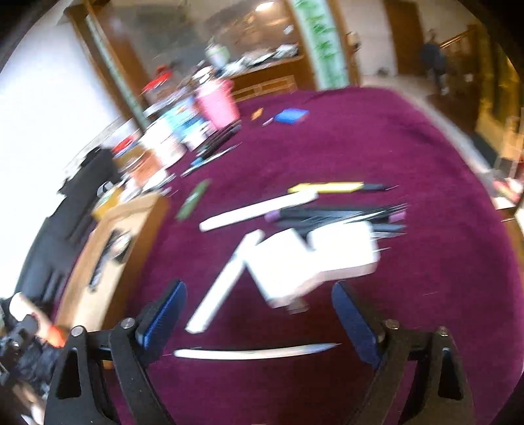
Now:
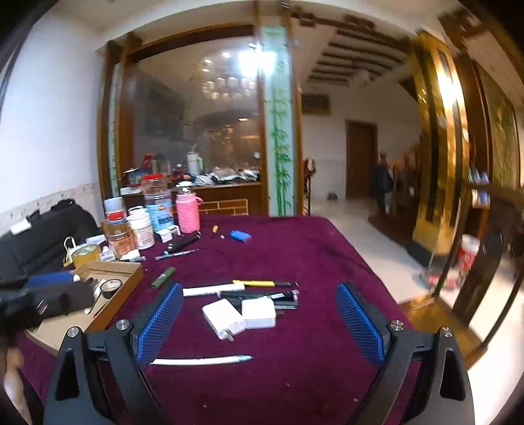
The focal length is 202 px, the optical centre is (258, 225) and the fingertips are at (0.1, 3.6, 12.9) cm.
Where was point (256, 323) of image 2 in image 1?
[344, 273]
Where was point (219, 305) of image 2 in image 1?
[280, 246]
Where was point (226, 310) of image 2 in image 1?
[292, 255]
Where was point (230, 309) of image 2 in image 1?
[298, 249]
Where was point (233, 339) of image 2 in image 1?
[306, 307]
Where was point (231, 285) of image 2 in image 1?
[293, 196]
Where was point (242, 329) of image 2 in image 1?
[319, 283]
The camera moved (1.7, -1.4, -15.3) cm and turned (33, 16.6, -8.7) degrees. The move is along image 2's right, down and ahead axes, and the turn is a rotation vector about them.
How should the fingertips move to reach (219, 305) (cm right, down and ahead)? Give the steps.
In image 1: (280, 246)
Lens distortion: too large to triangulate
Depth ~ 29.7 cm
Right of the camera ~ -6.2 cm
Down from the camera ~ 12.8 cm
From the fingertips = (right, down, depth) - fingertips = (-6.2, 12.8, 29.7) - (0.1, 3.6, 12.9) = (-6.3, 9.2, 16.8) cm
Is that point where the fingertips would close? no
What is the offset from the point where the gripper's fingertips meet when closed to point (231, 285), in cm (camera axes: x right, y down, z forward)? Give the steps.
In image 1: (293, 196)
Lens distortion: too large to triangulate
Depth ~ 37.4 cm
Right of the camera ~ -5.3 cm
Down from the camera ~ 11.7 cm
From the fingertips = (right, down, depth) - fingertips = (-5.3, 11.7, 37.4) - (0.1, 3.6, 12.9) = (-5.4, 8.1, 24.5) cm
Is that point where the fingertips would close? no
